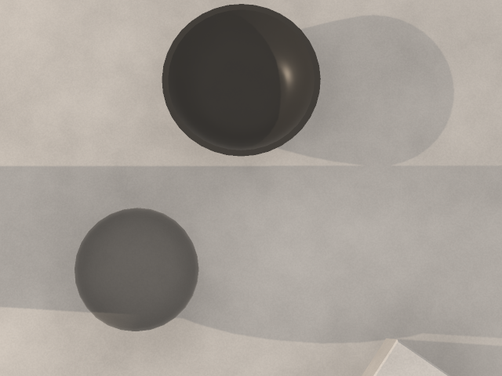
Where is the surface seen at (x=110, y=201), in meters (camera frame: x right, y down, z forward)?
(-0.071, 0.007, 0.405)

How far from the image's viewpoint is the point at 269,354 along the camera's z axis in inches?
15.40

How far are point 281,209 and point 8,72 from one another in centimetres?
15.9

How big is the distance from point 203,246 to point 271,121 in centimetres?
7.2

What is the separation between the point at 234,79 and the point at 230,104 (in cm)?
1.4

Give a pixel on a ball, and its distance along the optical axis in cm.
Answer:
(136, 269), 34.2 cm

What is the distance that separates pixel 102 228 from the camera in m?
0.355

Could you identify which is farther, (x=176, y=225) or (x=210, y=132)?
(x=210, y=132)

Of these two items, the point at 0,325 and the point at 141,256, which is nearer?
the point at 141,256

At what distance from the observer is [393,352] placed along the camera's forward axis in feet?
1.179

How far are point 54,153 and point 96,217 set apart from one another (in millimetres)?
40

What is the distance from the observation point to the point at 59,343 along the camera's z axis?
15.45 inches

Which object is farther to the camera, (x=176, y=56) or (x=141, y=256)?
(x=176, y=56)

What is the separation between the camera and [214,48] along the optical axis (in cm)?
41.0

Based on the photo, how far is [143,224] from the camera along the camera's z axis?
0.353m

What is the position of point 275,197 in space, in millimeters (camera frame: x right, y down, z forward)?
(12, 5, 405)

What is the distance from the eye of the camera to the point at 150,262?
0.344 meters

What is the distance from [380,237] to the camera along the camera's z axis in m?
0.401
